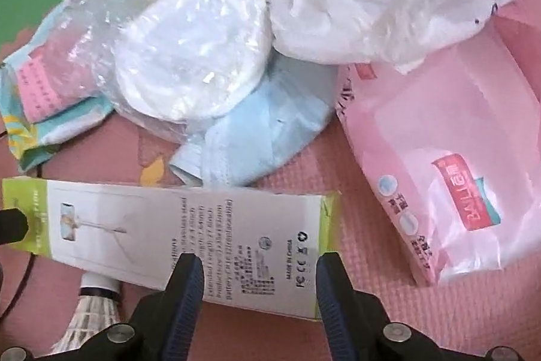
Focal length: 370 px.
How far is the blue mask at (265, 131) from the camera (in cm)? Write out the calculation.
Actual span ≈ 4.3 cm
Edge pixels: (238, 103), (292, 158)
Apparent span = √((292 - 238)² + (158 - 103)²) = 77 px
Distance from the camera = focal length · actual span / apparent span = 370 · 4.3 / 77 = 20.7 cm
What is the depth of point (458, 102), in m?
0.113
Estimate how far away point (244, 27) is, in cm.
20.5
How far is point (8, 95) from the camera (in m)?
0.259
